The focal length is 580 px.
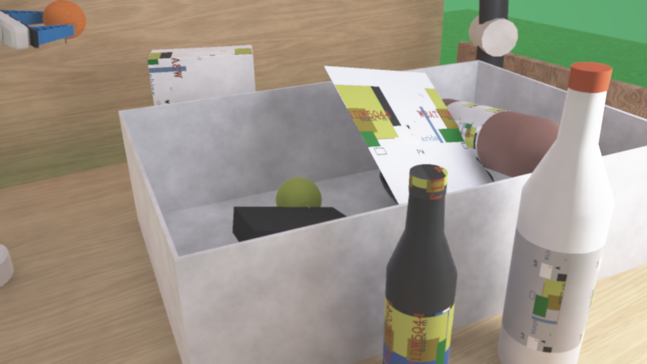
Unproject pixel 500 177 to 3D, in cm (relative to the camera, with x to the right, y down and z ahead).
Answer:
(29.5, -0.8, 96.1)

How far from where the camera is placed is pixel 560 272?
0.499m

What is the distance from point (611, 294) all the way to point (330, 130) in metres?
0.466

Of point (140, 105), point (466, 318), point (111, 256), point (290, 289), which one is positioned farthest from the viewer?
point (140, 105)

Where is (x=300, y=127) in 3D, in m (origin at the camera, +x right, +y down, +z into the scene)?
(-0.037, -0.086, 0.903)

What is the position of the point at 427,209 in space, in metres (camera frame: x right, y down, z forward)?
(0.081, 0.021, 0.448)

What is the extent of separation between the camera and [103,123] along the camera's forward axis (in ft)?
3.594

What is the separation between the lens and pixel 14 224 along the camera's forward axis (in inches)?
33.43

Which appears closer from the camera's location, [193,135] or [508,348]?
[508,348]

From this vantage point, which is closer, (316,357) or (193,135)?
(316,357)

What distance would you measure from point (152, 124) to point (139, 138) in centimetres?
2.7

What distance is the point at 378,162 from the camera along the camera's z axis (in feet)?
2.307

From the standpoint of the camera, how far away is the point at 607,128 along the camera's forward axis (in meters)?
0.773

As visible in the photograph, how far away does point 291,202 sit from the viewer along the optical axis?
31.07 inches

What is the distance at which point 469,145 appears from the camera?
832 mm

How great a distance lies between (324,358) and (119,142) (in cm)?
73.2

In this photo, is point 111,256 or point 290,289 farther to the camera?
point 111,256

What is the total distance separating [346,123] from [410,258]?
0.496 m

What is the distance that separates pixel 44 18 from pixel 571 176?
0.770 meters

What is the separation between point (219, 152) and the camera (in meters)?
0.864

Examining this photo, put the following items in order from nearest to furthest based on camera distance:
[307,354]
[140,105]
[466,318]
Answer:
[307,354], [466,318], [140,105]

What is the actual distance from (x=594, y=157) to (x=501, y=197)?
0.118 m

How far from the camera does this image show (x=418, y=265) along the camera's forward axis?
46.3 cm
